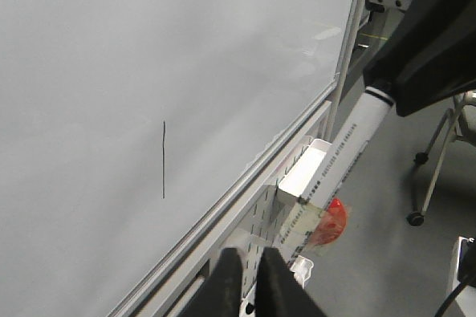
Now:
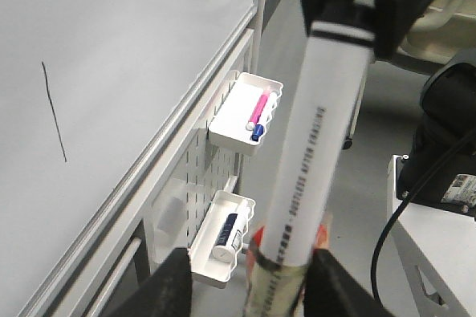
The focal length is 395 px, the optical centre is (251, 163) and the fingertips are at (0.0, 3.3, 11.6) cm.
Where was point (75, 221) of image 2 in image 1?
[157, 250]
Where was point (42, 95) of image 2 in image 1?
[159, 146]
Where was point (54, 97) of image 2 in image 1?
[166, 148]
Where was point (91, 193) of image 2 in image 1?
[174, 228]
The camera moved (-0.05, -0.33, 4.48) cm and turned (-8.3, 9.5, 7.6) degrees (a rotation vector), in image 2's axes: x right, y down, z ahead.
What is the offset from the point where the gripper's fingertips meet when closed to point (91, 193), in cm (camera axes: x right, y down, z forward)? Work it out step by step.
Match in image 1: (174, 228)
Lens distortion: small
Corrected for the turn = (174, 228) rotated by (8.3, -9.5, -7.6) degrees = (111, 186)
Shift in x = 111 - 91 = 20 px
Pixels from centre = 111 - 251 = -140 px
Depth = (focal length * move right - pixels from centre * move ahead) / shift = (395 * (-0.05) - (-140) * 4.48) / 20 = (-19.75 - (-627.2)) / 20 = 607.45 / 20 = 30.4 cm
Right of the camera = (x - centre x) * depth / focal length = (91 - 251) * 30.4 / 395 = -12.3 cm
Down from the camera = (y - centre y) * depth / focal length = (193 - 163) * 30.4 / 395 = 2.3 cm
Offset = (right, down, depth) - fingertips = (-12.3, 2.3, 30.4) - (0.0, 3.3, 11.6) = (-12.3, -1.0, 18.8) cm
Between the fingers? no
